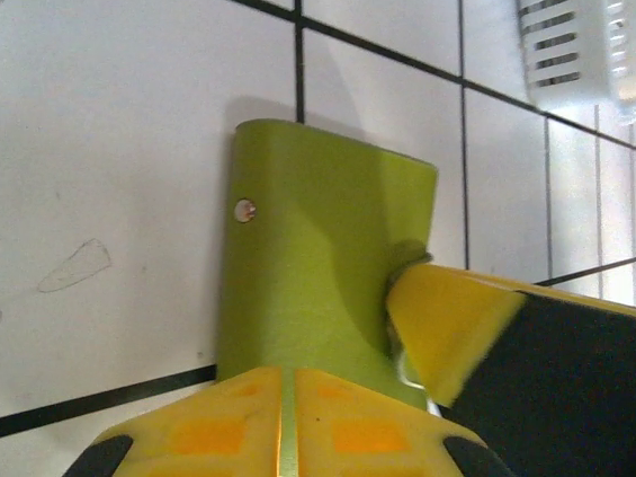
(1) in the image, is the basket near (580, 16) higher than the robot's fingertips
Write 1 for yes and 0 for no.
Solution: 1
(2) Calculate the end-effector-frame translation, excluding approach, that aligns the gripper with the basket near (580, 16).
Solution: 0.14 meters to the right; 0.07 meters up
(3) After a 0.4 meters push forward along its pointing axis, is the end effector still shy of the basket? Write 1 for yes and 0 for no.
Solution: 0
